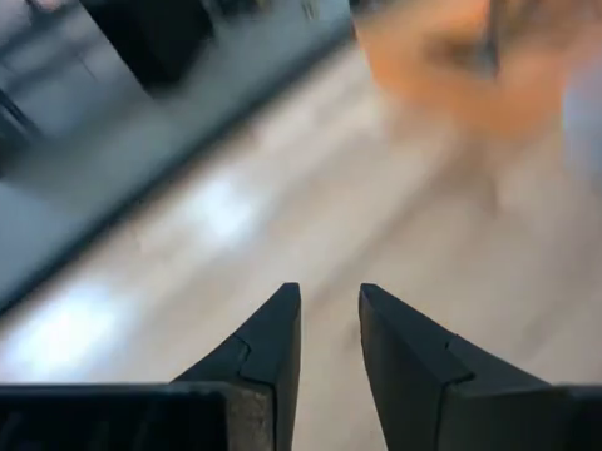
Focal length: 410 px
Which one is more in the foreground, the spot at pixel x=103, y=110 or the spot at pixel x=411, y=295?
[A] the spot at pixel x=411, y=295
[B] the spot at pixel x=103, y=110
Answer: [A] the spot at pixel x=411, y=295
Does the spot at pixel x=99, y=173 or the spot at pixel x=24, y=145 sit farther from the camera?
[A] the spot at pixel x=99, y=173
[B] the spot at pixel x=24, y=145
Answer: [B] the spot at pixel x=24, y=145
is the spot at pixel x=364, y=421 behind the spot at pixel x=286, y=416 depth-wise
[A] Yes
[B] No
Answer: [A] Yes
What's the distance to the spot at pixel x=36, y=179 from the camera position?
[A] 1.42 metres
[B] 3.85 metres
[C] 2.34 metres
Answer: [C] 2.34 metres
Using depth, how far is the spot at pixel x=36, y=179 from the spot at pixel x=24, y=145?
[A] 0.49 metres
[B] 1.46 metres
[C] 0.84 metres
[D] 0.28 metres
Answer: [A] 0.49 metres
